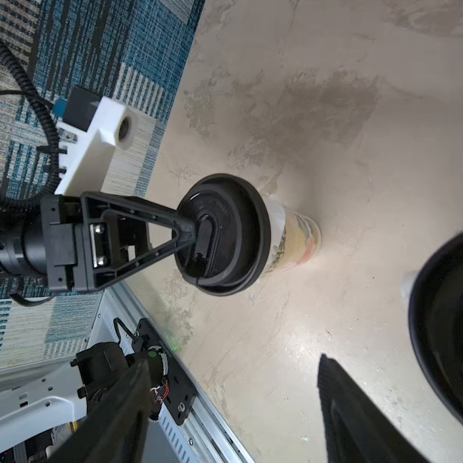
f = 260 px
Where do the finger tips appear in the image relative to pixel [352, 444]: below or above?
above
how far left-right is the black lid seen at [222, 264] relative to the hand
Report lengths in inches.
0.4 inches to the left
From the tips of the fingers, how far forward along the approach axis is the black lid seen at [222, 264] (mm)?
96 millimeters
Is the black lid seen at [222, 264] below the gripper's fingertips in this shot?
no
